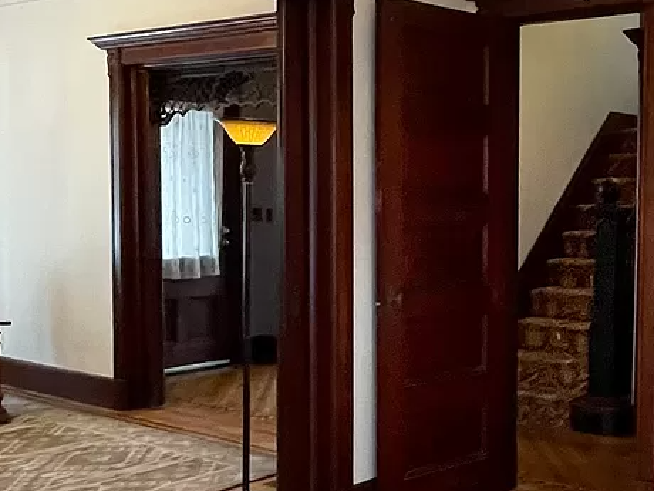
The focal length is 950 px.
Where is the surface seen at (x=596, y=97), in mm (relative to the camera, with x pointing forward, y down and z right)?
(7089, -1150, 2084)

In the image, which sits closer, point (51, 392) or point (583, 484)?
point (583, 484)

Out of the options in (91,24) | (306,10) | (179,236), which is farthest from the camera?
(179,236)

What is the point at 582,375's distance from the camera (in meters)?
5.86

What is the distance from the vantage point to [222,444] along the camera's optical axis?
222 inches

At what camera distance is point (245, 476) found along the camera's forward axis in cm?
446

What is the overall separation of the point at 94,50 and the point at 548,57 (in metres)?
3.01

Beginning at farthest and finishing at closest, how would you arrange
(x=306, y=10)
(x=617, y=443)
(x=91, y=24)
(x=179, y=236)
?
(x=179, y=236)
(x=91, y=24)
(x=617, y=443)
(x=306, y=10)

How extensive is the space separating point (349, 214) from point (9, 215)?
399 centimetres

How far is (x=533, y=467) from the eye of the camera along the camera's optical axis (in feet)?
16.1

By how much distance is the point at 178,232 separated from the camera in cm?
826

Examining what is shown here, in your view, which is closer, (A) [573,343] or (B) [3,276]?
(A) [573,343]

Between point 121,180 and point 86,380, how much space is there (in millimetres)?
1390

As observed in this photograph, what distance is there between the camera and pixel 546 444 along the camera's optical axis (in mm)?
5394

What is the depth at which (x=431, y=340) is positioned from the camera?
4174 millimetres

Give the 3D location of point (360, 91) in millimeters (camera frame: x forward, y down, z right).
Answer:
(4013, -636, 160)

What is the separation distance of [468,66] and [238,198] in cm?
454

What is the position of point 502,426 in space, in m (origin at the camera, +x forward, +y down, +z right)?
(4.49, 0.87, 0.85)

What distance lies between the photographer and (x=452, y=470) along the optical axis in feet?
14.0

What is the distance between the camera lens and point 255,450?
5.47 m

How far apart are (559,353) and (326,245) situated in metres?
2.63

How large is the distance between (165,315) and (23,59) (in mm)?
2098

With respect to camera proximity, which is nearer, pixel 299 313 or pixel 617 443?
pixel 299 313
